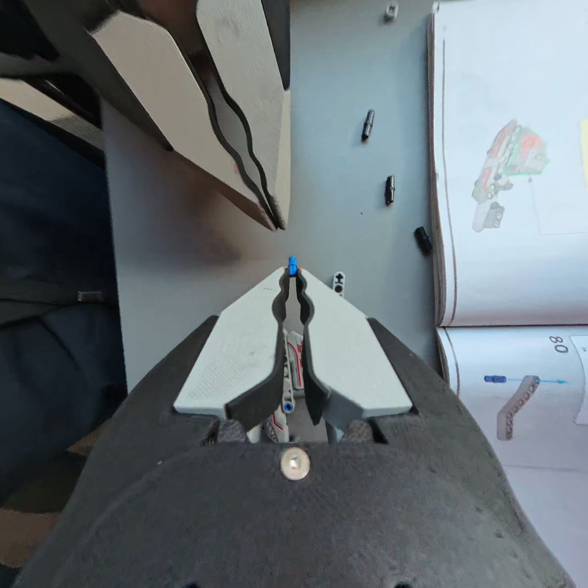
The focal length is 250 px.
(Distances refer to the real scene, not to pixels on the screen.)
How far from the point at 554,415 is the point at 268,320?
0.176 metres

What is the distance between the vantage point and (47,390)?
19.0 cm

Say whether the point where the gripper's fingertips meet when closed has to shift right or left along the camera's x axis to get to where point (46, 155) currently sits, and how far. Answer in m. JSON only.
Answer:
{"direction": "left", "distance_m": 0.201}

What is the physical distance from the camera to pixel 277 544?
0.040 meters

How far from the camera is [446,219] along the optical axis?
147 millimetres

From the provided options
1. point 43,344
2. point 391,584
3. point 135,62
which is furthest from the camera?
point 43,344

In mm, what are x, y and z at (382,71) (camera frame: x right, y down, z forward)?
(58, -145, 161)

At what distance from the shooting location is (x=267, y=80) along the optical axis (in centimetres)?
10.3

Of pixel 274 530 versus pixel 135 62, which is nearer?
pixel 274 530

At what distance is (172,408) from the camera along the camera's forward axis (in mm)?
64

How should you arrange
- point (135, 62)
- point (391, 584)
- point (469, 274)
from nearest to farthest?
point (391, 584)
point (135, 62)
point (469, 274)

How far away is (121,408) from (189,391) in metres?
0.016

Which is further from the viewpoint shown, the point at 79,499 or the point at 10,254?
the point at 10,254

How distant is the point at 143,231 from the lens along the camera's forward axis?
0.626 feet

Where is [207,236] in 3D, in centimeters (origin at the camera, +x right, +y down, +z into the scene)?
(-6.4, -4.2, 18.4)

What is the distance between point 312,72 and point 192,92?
0.358ft

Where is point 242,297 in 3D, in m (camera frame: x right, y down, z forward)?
(-0.022, 0.001, 0.108)

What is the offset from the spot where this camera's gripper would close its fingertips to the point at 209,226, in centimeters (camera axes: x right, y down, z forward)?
(-6.2, -3.6, 3.0)

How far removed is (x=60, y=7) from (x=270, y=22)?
72mm

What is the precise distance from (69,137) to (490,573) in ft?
1.305

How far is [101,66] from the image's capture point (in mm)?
93

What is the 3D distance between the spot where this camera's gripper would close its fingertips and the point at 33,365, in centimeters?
20.4

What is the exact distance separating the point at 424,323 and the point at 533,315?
0.057m

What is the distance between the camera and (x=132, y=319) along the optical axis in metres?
0.195

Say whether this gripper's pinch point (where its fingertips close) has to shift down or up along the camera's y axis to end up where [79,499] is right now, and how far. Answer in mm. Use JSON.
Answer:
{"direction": "down", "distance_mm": 54}

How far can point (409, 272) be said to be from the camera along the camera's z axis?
16.3cm

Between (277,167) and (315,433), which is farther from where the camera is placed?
(315,433)
